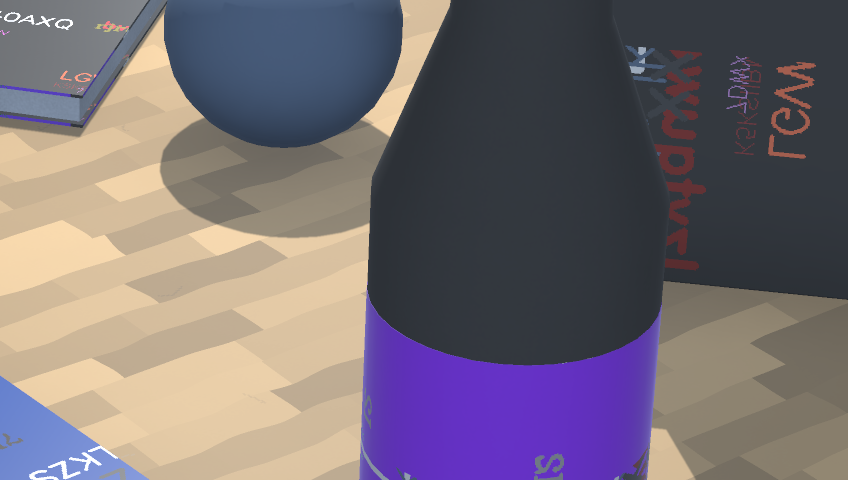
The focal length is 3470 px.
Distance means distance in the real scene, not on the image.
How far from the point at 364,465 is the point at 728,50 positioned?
0.239 meters

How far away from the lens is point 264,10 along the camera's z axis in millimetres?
968

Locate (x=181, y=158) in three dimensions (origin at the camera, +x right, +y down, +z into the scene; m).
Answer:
(-0.070, -0.024, 1.003)

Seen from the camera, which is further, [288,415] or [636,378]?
[288,415]

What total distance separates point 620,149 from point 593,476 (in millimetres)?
70

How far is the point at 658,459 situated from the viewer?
869mm

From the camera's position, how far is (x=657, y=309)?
0.697 metres

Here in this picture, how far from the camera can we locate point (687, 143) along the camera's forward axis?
3.049 ft

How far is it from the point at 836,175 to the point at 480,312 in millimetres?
273

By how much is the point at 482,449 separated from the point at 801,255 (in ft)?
0.884

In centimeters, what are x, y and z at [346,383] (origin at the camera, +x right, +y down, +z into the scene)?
(-2.0, 3.7, 89.5)

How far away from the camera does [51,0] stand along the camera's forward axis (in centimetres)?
107.0

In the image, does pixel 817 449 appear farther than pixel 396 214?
Yes

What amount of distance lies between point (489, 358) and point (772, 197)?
0.881 ft

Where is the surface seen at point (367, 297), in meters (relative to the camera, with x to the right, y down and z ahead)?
(-0.011, 0.012, 0.703)

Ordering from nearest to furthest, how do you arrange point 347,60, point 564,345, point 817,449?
point 564,345
point 817,449
point 347,60

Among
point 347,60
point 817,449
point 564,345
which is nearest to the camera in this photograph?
point 564,345

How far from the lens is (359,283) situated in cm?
94.2

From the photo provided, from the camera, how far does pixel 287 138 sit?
99.1cm

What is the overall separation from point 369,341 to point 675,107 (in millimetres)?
242

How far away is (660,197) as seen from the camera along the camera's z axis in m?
0.686

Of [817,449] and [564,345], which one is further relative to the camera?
[817,449]

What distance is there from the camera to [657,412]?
2.917 feet
